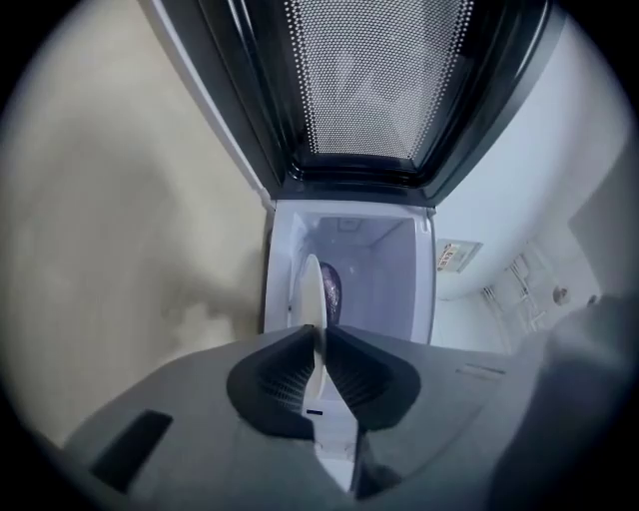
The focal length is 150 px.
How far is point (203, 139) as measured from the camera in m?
0.090

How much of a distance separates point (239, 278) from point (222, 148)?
0.145 m

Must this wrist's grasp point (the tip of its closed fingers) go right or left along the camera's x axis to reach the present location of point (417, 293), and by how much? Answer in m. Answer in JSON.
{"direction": "right", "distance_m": 0.126}

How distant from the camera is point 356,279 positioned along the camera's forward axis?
432mm

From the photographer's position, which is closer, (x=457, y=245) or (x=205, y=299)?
(x=205, y=299)

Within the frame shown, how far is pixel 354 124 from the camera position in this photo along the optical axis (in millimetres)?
109

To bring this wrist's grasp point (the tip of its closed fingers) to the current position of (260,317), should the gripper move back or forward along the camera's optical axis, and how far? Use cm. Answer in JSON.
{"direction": "forward", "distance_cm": 10.3}

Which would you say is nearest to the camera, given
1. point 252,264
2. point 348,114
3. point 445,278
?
point 348,114

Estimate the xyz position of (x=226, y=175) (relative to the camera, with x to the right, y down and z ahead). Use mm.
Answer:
(-97, -80, 130)

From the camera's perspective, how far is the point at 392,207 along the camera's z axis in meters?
0.197

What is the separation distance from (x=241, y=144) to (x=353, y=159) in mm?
116

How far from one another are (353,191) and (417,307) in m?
0.179

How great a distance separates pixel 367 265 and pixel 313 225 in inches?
9.01

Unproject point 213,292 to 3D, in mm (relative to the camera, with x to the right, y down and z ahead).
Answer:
(-104, 39, 126)

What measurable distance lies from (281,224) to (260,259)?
0.204 ft

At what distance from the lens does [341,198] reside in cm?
19.4

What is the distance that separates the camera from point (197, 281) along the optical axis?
0.107 meters

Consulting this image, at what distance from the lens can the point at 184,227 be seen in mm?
92

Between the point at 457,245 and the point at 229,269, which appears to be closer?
the point at 229,269

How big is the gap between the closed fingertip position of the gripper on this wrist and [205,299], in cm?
11.4

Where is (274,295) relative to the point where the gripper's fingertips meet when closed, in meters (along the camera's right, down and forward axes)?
(-0.072, 0.007, 0.091)

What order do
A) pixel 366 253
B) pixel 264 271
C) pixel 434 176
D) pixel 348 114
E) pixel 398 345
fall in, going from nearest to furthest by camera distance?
pixel 398 345 → pixel 348 114 → pixel 434 176 → pixel 264 271 → pixel 366 253

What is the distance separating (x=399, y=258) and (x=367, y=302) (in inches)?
8.54

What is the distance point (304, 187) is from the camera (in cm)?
17.7

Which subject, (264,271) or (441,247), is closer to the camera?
(264,271)

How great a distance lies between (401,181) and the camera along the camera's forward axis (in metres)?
0.154

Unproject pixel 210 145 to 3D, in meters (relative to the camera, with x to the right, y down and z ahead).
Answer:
(-0.099, -0.097, 0.100)
